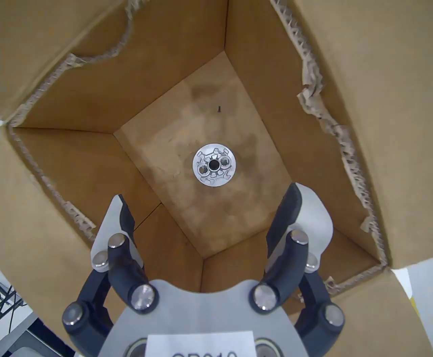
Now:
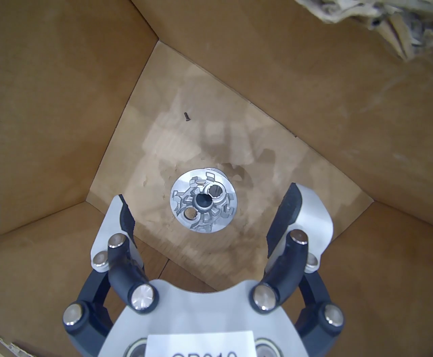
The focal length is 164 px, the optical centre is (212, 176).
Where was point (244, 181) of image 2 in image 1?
[239, 167]
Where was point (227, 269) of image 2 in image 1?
[207, 225]
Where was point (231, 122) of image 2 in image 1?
[243, 127]
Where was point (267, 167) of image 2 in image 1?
[256, 163]
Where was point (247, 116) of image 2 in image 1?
[254, 127]
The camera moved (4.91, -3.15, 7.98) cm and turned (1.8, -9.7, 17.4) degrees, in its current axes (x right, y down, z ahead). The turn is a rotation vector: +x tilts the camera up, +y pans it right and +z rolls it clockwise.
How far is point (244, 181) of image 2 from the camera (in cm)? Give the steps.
In image 1: (239, 167)
Lens distortion: small
Without the rotation = (239, 167) rotated by (-1.8, 9.7, -17.4) degrees = (265, 160)
Shift in x = 265 - 244 = 21 px
Pixels from centre = 265 - 212 = 53 px
Depth = (focal length · move right - pixels from centre · move ahead) / shift = (164 · 4.91 - 53 · 7.98) / 21 = (805.24 - 422.94) / 21 = 382.3 / 21 = 18.2 cm
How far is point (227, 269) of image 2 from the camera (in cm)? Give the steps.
In image 1: (207, 225)
Lens distortion: small
Without the rotation = (207, 225) rotated by (-1.8, 9.7, -17.4) degrees = (251, 226)
Shift in y = 226 - 269 = -43 px
Pixels from centre = 226 - 176 = 50 px
Depth = (focal length · move down - pixels from centre · move ahead) / shift = (164 · (-3.15) - 50 · 7.98) / (-43) = (-516.6 - 399) / (-43) = -915.6 / (-43) = 21.3 cm
